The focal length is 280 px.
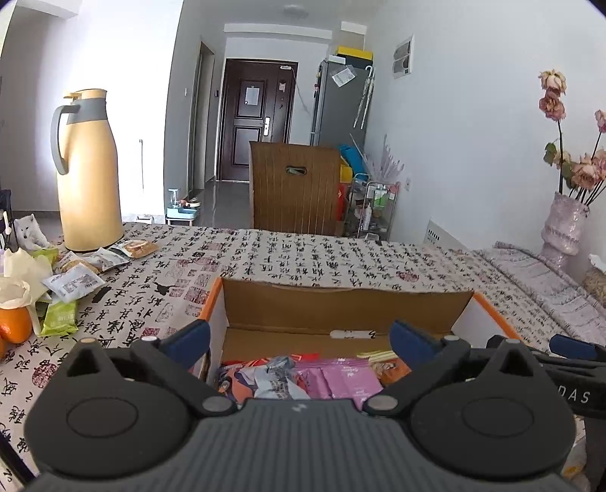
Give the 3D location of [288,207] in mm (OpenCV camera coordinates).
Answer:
(-51, -181, 1140)

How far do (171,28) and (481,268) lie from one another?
2.909 m

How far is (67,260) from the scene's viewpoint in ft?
1.132

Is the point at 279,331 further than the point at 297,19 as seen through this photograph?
No

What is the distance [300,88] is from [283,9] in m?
1.448

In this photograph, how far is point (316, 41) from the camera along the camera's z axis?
143.21 inches

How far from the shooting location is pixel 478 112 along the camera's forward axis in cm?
105.2

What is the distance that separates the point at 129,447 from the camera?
0.123 feet

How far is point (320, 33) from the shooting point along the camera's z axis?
3.388 metres

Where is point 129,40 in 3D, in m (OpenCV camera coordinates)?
(-1.625, -2.014, 1.738)

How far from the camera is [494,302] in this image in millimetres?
442

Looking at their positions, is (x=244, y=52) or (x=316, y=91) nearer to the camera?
(x=316, y=91)

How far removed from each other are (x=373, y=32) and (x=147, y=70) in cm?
248.2

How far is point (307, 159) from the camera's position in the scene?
1134 millimetres

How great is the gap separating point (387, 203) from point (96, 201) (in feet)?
6.275

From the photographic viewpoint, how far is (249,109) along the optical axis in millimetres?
4140

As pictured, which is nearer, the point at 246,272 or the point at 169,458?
the point at 169,458
